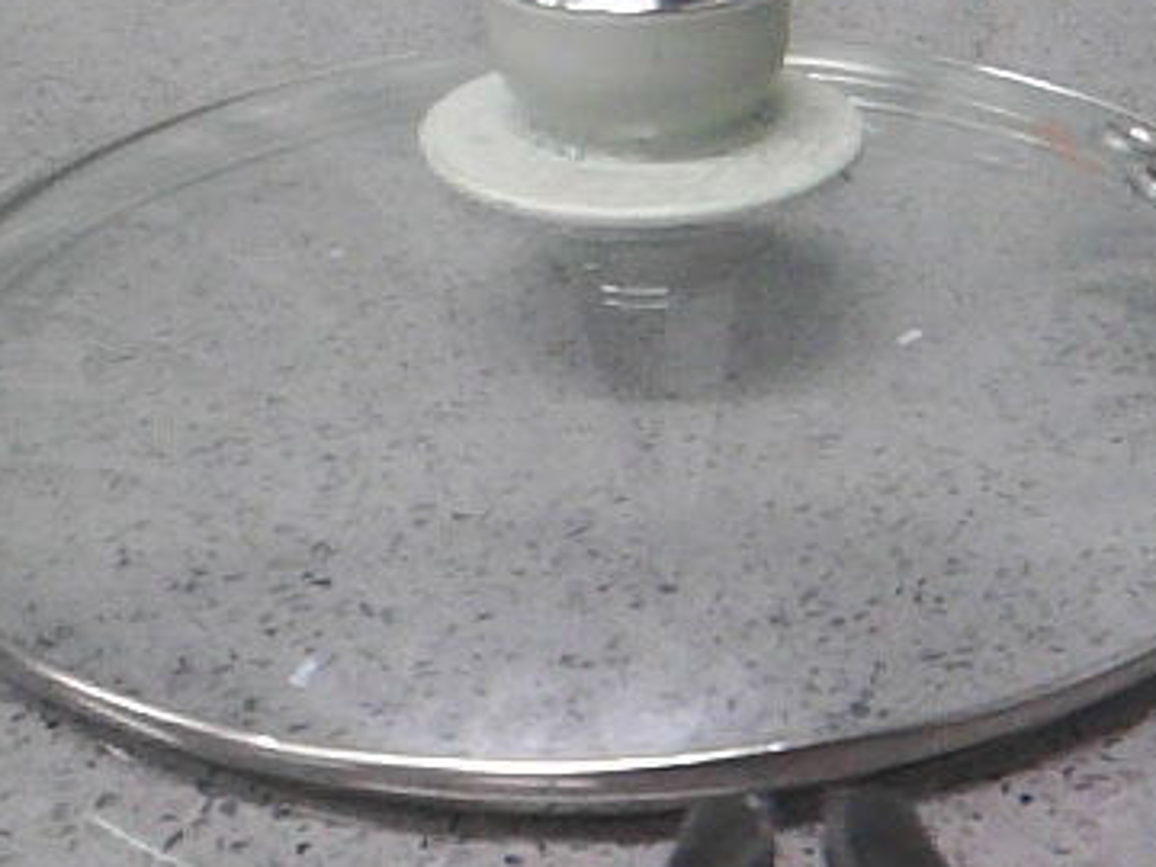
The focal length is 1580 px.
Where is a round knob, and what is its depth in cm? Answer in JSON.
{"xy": [634, 27], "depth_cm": 25.1}
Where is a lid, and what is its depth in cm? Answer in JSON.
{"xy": [332, 470], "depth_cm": 24.3}
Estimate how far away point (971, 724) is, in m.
0.192
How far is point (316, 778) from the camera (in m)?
0.186
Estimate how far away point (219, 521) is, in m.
0.232
